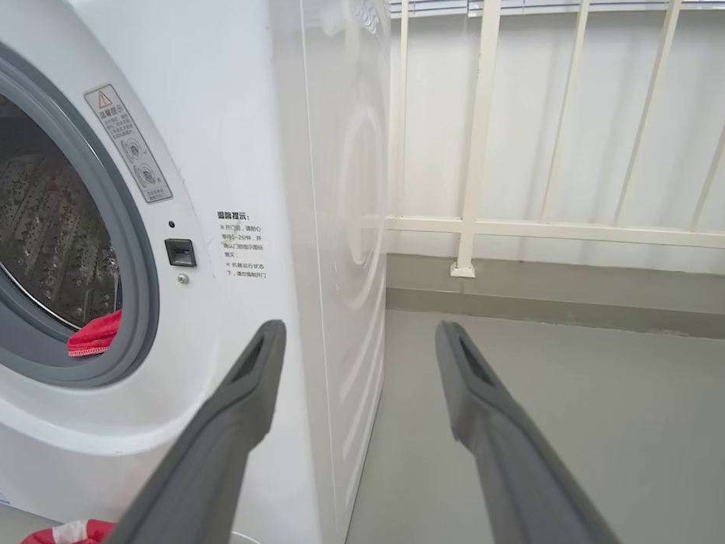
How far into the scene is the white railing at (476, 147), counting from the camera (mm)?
The range from the camera to the white railing at (476, 147) is 972 millimeters.

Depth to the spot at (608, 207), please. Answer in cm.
Looking through the camera, the spot at (608, 207) is about 108.2 centimeters away.

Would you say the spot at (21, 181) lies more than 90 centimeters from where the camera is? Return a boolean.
False

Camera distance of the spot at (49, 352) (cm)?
The spot at (49, 352) is at a depth of 39.3 centimeters.

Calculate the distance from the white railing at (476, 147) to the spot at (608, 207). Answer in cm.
The distance of the white railing at (476, 147) from the spot at (608, 207) is about 44.0 centimeters.

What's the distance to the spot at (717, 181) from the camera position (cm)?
The distance from the camera to the spot at (717, 181) is 94.7 centimeters.

